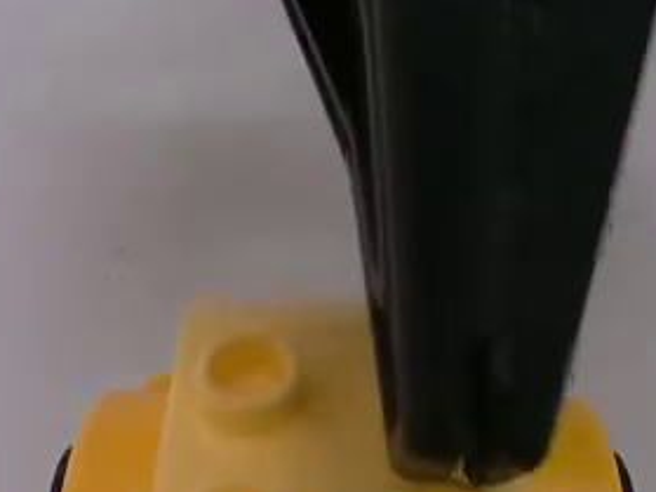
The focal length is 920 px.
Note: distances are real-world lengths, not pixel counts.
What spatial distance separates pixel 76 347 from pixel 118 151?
0.168 ft

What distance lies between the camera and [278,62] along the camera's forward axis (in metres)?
0.208

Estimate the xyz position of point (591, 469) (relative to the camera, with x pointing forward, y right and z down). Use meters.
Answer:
(0.088, 0.025, 0.022)

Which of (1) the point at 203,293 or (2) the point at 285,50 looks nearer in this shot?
(1) the point at 203,293

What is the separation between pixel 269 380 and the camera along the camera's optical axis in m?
0.086

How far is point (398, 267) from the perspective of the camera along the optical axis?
0.062 metres

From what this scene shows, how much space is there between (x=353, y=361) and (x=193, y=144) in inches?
4.21

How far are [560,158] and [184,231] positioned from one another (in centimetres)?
11.2

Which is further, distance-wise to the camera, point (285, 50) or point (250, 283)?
point (285, 50)

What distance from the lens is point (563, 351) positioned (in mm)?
62

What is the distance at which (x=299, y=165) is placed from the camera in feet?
0.588

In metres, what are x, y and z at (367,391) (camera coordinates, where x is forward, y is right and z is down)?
(0.084, 0.004, 0.013)

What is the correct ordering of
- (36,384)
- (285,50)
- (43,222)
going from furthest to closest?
(285,50) → (43,222) → (36,384)

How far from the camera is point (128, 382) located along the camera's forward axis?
0.139m

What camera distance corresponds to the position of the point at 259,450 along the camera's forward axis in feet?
0.263

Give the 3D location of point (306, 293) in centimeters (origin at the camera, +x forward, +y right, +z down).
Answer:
(15.3, -0.4, 0.8)

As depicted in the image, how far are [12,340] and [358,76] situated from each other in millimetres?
83

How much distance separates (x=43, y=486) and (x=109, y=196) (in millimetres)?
63

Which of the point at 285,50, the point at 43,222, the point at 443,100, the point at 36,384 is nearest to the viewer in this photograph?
the point at 443,100

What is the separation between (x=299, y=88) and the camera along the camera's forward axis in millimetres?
200

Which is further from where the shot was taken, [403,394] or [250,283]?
[250,283]

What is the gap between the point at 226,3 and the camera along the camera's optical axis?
8.96 inches

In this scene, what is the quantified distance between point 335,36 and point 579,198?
0.041 metres
